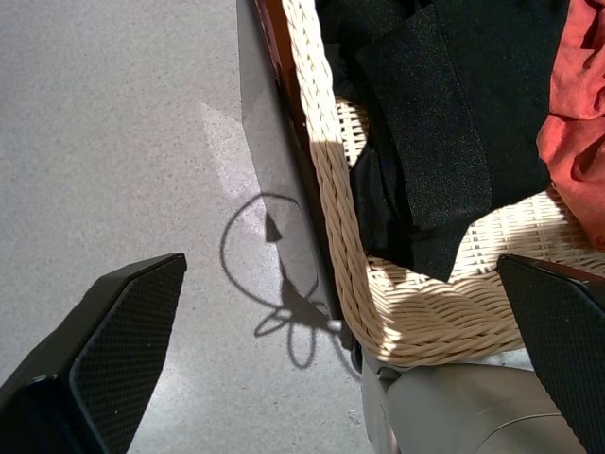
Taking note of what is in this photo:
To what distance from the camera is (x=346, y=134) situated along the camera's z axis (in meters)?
0.270

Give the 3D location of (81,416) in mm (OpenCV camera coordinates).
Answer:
(-38, 32, 63)

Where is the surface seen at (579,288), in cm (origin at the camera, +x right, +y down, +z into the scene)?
(5.7, 1.2, 7.4)

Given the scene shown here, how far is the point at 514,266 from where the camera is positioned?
0.098 meters

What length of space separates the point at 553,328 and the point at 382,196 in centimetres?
17.7

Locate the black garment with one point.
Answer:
(454, 124)

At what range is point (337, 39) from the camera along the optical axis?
259mm

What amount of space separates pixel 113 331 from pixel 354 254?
15.5cm

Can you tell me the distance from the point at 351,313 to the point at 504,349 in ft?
0.301

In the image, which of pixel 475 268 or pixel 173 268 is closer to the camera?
pixel 173 268

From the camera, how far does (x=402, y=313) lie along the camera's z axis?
23.0 centimetres

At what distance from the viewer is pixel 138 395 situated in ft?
0.270

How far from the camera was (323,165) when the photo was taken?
0.716 feet

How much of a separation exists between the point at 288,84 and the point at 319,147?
68mm

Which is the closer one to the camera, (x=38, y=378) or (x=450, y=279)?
(x=38, y=378)

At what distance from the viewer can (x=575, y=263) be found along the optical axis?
255mm

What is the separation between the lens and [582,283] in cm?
7.5
